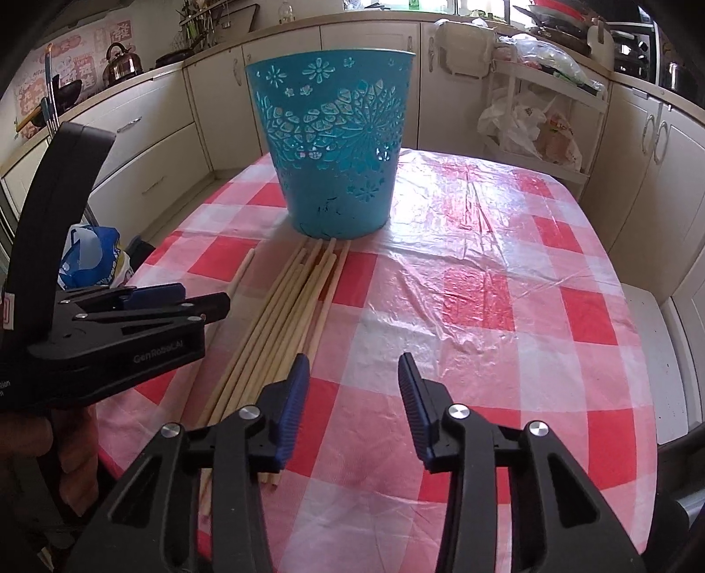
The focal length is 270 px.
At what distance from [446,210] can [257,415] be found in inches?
10.24

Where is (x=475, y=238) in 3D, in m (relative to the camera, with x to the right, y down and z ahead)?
(0.113, -0.053, 0.232)

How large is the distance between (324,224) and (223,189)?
0.671 feet

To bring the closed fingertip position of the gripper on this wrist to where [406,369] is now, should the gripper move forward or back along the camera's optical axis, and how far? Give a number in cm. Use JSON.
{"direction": "back", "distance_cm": 2.0}

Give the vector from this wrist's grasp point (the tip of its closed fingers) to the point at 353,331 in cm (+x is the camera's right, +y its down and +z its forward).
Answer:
(-0.2, -1.3, 4.6)

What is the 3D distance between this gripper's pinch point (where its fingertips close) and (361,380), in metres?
0.027

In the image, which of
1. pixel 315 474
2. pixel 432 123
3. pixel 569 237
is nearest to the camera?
pixel 315 474

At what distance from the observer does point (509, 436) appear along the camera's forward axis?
70mm

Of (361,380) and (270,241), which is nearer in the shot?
(361,380)

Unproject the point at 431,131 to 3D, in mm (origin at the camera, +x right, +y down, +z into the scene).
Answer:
(296, -628, 875)

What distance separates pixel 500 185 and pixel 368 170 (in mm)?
221

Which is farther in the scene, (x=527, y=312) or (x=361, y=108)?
(x=527, y=312)

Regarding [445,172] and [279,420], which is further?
[445,172]

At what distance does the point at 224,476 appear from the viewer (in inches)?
1.98

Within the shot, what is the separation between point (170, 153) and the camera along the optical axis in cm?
97.0

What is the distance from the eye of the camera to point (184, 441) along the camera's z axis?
2.44 inches

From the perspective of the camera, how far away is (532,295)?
0.185 m

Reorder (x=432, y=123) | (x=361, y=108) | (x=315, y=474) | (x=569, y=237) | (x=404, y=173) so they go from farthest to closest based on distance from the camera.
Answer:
1. (x=432, y=123)
2. (x=404, y=173)
3. (x=569, y=237)
4. (x=361, y=108)
5. (x=315, y=474)

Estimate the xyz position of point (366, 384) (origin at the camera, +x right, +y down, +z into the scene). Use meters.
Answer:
(0.007, 0.051, 0.150)

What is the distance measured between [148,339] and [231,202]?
0.262m

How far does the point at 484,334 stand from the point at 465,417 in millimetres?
107

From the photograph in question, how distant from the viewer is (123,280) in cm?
50.7

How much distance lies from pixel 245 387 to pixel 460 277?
0.173 m

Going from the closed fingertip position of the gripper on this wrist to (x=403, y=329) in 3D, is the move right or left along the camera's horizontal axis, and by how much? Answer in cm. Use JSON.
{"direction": "right", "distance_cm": 3.1}

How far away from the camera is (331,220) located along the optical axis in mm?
220

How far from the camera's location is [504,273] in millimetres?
201

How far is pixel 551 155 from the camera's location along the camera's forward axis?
66.0 centimetres
